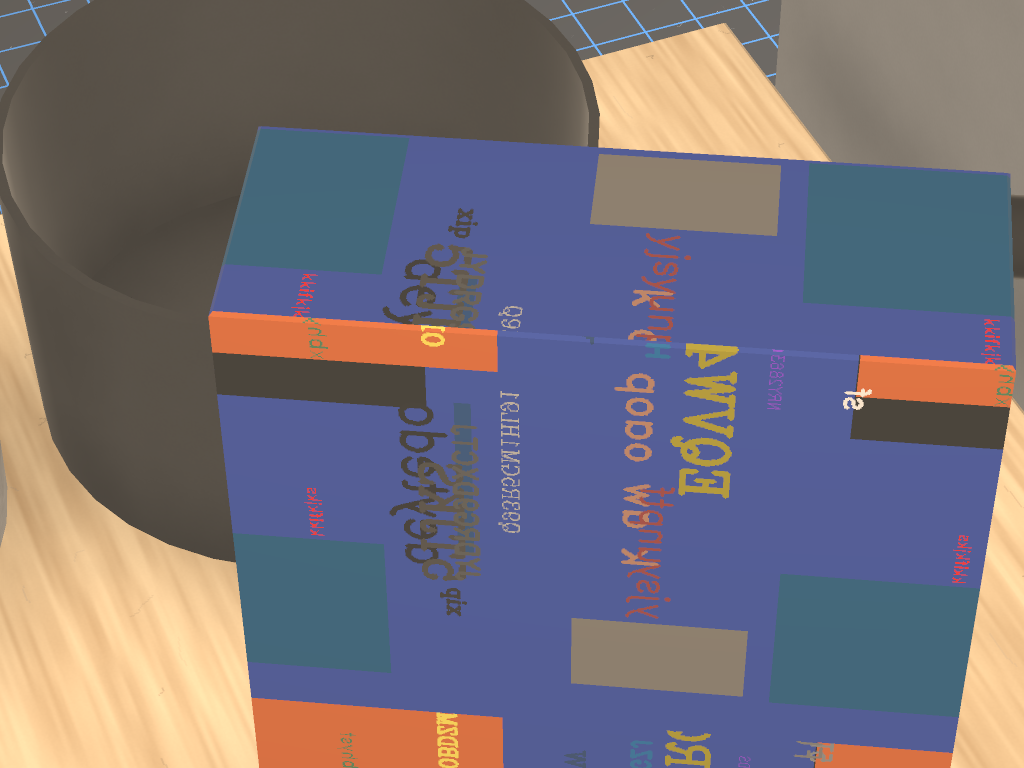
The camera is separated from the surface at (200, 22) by 0.860m.
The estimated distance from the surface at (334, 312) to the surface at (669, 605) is 0.104m.
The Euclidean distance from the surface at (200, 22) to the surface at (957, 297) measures 0.362m.
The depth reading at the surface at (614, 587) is 0.604m.
